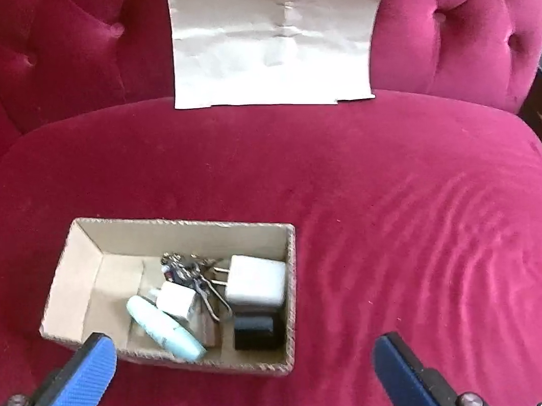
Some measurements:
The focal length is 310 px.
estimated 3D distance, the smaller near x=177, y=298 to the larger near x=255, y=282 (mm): 72
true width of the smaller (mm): 39
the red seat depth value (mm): 335
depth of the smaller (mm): 275
